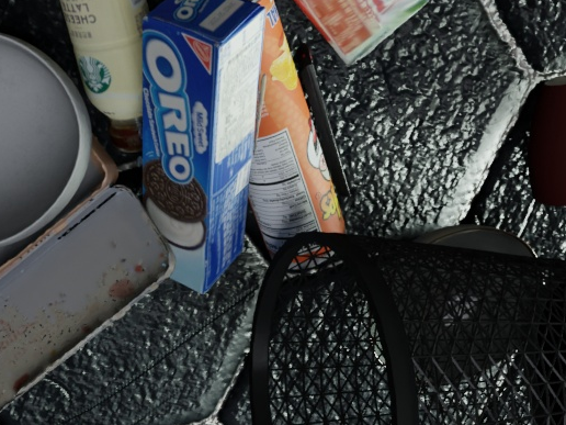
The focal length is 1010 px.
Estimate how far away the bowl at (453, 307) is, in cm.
82.5
